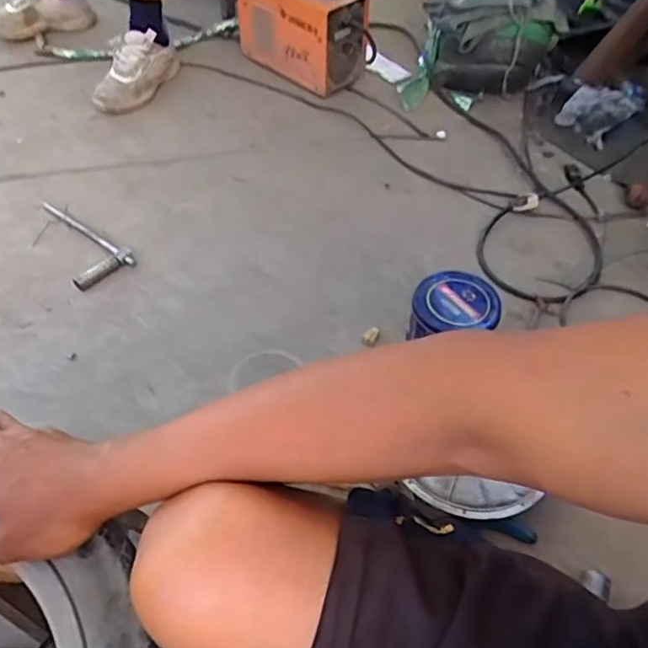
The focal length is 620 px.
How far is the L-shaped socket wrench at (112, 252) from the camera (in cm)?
102.8
